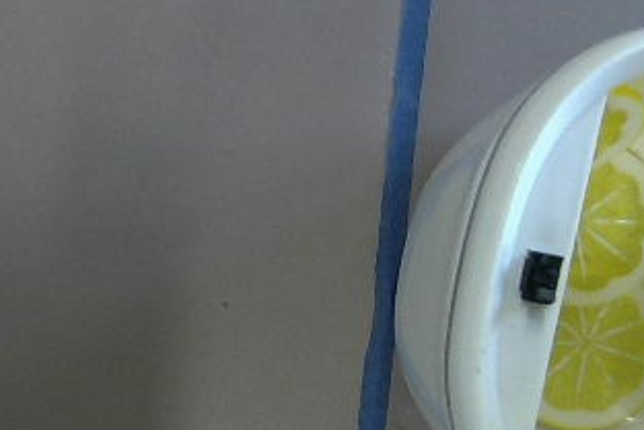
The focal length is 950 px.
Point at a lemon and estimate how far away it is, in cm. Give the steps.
Position in the image: (607, 352)
Edges: (593, 428), (621, 297)
Apparent size = √((621 - 593)² + (428 - 297)²) = 134 px
Actual size ≈ 4.9 cm
Distance from the camera = focal length × actual size / apparent size = 950 × 4.9 / 134 = 34.7 cm
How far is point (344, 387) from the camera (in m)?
0.355
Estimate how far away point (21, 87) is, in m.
0.360
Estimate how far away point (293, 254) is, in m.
0.356
